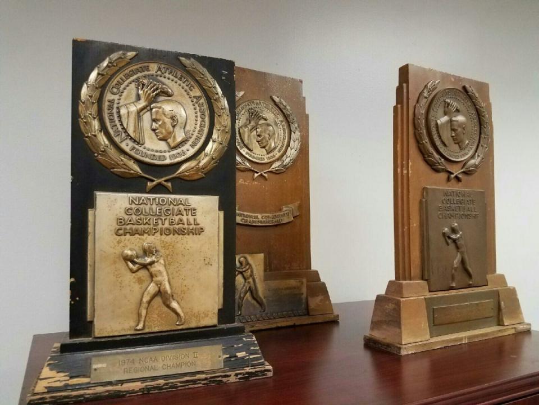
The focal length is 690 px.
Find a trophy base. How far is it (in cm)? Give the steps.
Position in the image: (443, 315)
Endpoints: (371, 323), (519, 307)
Apparent span = √((519 − 371)² + (323 − 307)²) = 149 px
Real span ≈ 23.9 cm
Depth = focal length × real span / apparent span = 690 × 23.9 / 149 = 110.7 cm
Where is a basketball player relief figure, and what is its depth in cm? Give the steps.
Position in the image: (155, 283)
Endpoints: (142, 245), (178, 325)
Apparent span = √((178 − 142)² + (325 − 245)²) = 88 px
Real span ≈ 11.7 cm
Depth = focal length × real span / apparent span = 690 × 11.7 / 88 = 91.7 cm
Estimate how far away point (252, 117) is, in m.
1.252
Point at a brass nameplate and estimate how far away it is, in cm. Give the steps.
Position in the image: (156, 363)
Endpoints: (91, 372), (222, 356)
Apparent span = √((222 − 91)² + (372 − 356)²) = 132 px
Real span ≈ 17.4 cm
Depth = focal length × real span / apparent span = 690 × 17.4 / 132 = 91.0 cm
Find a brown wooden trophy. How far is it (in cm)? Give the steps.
Position in the image: (443, 220)
Endpoints: (443, 73), (443, 346)
Apparent span = 346 − 73 = 273 px
Real span ≈ 44.5 cm
Depth = focal length × real span / apparent span = 690 × 44.5 / 273 = 112.5 cm
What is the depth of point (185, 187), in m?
0.953
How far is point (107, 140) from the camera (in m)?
0.913
